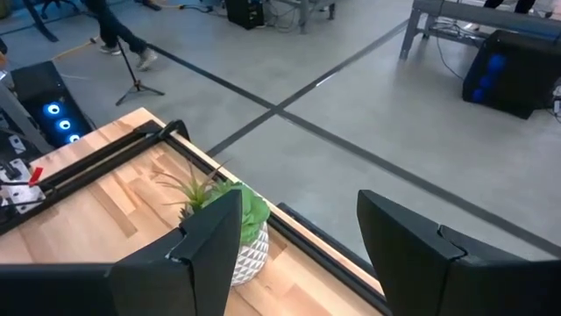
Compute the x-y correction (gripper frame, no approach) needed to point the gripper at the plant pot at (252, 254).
left 2.1 inches / down 9.5 inches
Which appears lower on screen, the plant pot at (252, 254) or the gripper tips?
the plant pot at (252, 254)
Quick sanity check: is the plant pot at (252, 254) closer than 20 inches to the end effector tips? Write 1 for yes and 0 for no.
1
